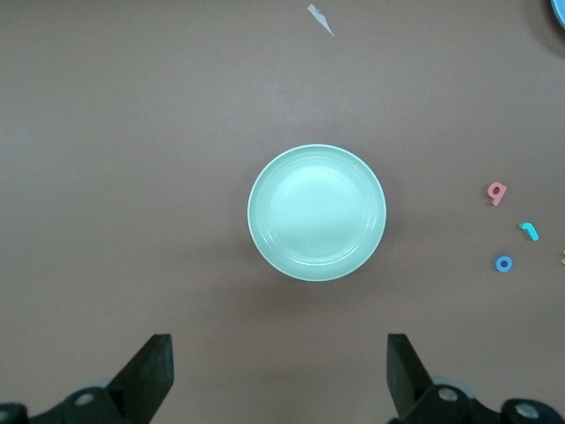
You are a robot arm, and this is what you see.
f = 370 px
Query: What's the approach distance from the fingertips to the green plate at pixel (316, 213)? (in inches)
Result: 14.9
Query: Relative to the TCP, is the green plate at pixel (316, 213) off to the right? Answer yes or no.
Result: Yes
Query: What is the up/down distance the TCP must travel in the tool frame to align with the green plate at pixel (316, 213)? (in inches) Count down as positive.
Result: -0.6
